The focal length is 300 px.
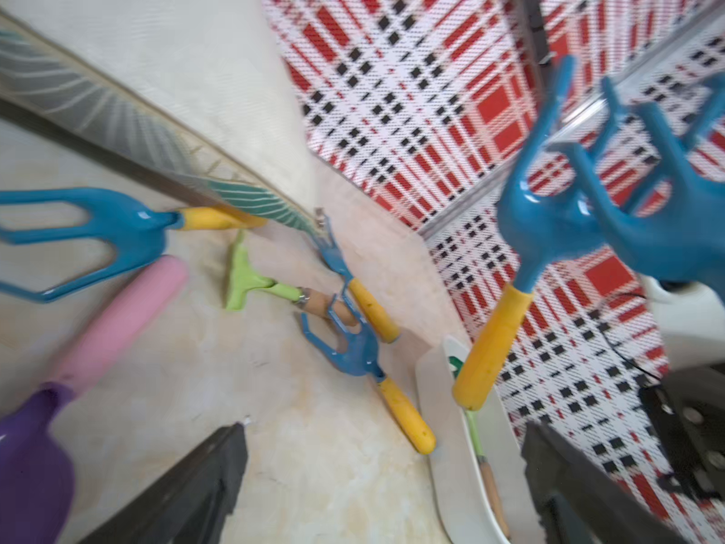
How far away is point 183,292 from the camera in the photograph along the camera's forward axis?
0.252 metres

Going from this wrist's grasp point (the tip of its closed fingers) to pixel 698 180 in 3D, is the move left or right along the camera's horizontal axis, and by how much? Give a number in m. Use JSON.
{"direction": "right", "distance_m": 0.139}

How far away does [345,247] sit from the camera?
0.508m

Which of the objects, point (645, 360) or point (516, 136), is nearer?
point (645, 360)

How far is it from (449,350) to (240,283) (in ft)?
1.016

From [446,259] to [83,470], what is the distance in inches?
34.44

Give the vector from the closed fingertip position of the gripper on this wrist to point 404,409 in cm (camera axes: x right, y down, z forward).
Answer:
(4.4, 10.1, 26.2)

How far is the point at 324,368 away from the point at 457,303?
0.635 meters

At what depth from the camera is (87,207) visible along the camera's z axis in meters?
0.224

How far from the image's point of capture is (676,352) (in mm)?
197

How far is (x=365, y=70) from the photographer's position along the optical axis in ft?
1.920

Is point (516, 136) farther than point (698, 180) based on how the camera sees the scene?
Yes

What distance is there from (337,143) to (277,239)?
0.394 metres

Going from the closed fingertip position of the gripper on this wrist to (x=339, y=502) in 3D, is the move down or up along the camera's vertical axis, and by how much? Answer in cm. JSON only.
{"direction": "down", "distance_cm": 12.8}

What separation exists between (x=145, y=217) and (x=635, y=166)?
93.3cm

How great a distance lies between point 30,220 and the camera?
0.660 feet

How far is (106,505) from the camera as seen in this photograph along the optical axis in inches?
6.39

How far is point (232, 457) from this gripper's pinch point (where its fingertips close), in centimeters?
4.7

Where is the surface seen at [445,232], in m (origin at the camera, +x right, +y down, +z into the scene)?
(0.268, -0.117, 0.955)

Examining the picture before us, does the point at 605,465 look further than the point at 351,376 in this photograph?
Yes

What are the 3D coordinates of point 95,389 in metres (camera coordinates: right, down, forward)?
(-0.149, 0.062, 0.183)

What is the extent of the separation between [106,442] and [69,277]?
3.80 inches

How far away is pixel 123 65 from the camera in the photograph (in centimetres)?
16.8

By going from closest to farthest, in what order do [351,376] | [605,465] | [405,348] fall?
[351,376] → [405,348] → [605,465]

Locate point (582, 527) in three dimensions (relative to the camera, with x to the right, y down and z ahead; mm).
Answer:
(57, 61, 75)

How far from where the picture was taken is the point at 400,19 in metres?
0.529

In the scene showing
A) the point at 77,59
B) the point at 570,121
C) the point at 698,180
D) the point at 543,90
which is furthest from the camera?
the point at 570,121
